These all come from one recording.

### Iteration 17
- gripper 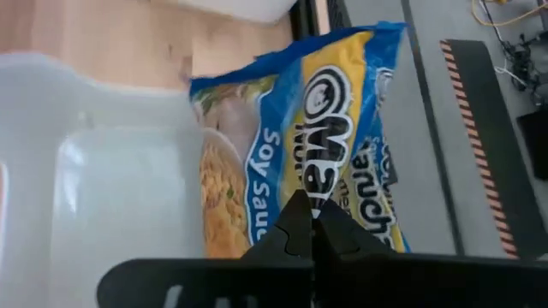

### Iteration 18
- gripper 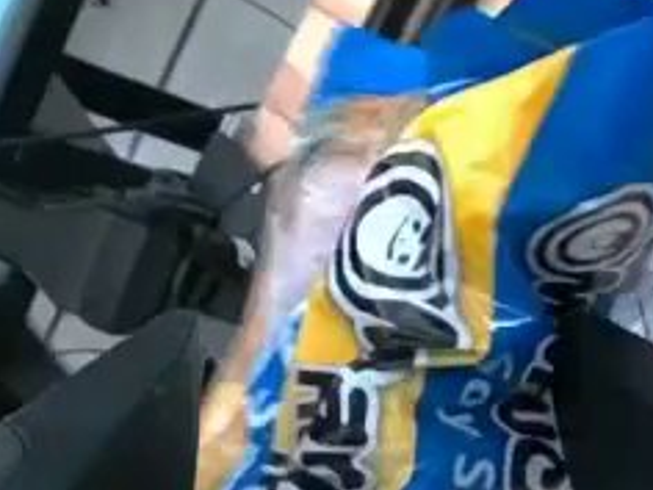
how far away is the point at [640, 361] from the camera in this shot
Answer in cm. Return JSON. {"value_cm": 8.9}
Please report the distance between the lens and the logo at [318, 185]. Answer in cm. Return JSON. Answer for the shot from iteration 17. {"value_cm": 9.1}
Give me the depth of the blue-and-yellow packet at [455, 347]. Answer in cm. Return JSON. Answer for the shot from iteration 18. {"value_cm": 9.7}
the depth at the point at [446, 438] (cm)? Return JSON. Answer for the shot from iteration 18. {"value_cm": 10.1}
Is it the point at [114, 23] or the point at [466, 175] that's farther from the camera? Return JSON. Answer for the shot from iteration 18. {"value": "point at [114, 23]"}
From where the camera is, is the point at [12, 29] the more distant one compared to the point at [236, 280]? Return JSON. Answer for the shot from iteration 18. {"value": true}
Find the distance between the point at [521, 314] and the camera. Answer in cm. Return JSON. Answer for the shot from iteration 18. {"value_cm": 9.8}
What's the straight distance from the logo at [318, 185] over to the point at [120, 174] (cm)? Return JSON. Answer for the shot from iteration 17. {"value_cm": 15.7}
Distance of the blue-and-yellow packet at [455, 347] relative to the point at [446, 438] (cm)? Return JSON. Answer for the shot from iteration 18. {"value_cm": 1.1}
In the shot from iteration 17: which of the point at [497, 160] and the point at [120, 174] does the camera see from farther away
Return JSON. {"value": "point at [497, 160]"}
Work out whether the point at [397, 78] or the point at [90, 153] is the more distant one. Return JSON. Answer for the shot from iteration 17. {"value": "point at [397, 78]"}
